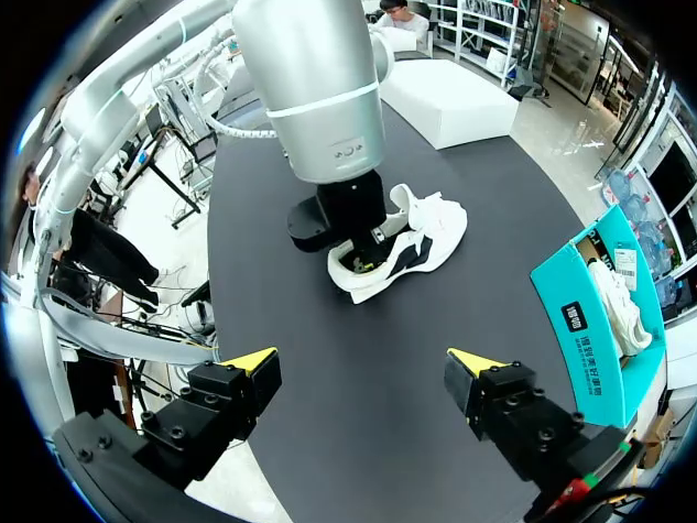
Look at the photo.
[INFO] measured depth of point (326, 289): 44.8 cm
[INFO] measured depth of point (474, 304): 38.3 cm
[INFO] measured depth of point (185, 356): 71.5 cm
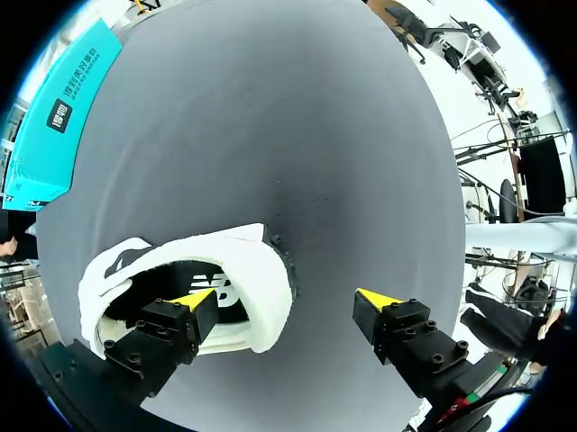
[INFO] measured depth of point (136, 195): 17.9 cm
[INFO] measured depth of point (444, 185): 21.5 cm
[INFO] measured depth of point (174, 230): 18.3 cm
